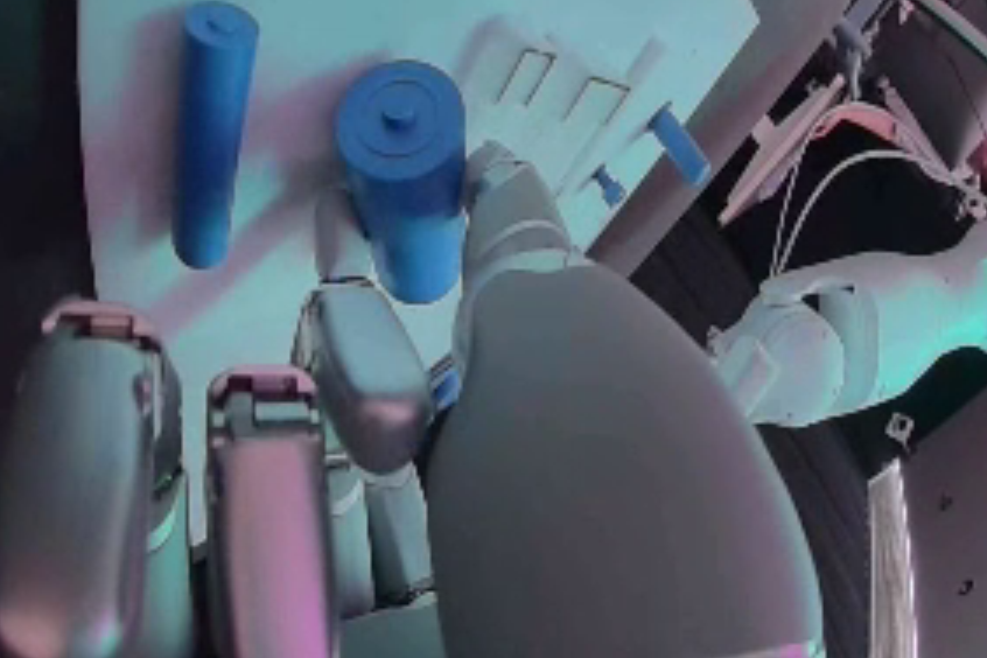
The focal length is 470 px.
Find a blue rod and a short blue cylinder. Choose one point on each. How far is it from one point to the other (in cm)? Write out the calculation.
Blue rod: pixel (211, 131), depth ≈ 8.0 cm
Short blue cylinder: pixel (407, 159), depth ≈ 11.0 cm
Difference across the image ≈ 3.5 cm
Depth difference = 11.0 - 8.0 = 3.0 cm
Straight-line distance = √(difference across the image² + depth difference²) = √(3.5² + 3.0²) = 4.6 cm
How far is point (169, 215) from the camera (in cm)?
10.4
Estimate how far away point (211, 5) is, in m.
0.072
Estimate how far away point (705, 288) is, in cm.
201.4
